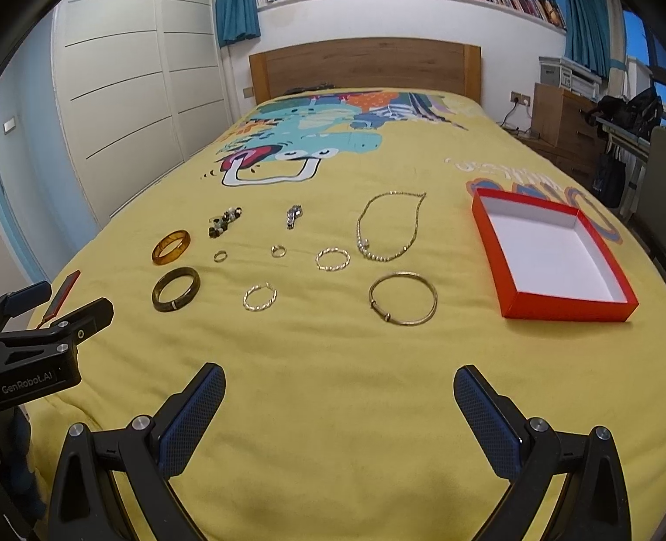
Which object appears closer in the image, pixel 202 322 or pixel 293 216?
pixel 202 322

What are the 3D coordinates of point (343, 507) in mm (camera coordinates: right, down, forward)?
(6, 150, 122)

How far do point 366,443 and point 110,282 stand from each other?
480 mm

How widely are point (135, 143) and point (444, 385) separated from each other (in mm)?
1492

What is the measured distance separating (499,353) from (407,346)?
0.085 meters

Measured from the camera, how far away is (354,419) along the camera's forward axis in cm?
17.2

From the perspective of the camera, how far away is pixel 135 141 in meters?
0.943

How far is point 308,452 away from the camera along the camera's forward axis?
0.157 meters

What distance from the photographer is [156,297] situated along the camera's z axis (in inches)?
12.05

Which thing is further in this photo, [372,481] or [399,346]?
[399,346]

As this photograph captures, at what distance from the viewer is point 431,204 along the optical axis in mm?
373

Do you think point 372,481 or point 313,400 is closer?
point 372,481

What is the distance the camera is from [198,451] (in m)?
0.163

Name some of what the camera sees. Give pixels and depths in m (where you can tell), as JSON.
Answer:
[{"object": "pearl necklace", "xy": [388, 225]}, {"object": "gold bangle", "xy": [403, 298]}, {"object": "open red box", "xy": [552, 254], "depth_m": 0.279}]

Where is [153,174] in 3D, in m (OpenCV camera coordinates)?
(-0.942, -0.517, 1.121)

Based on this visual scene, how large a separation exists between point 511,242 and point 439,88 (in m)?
1.648

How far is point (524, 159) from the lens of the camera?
590mm

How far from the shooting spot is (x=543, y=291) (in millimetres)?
237
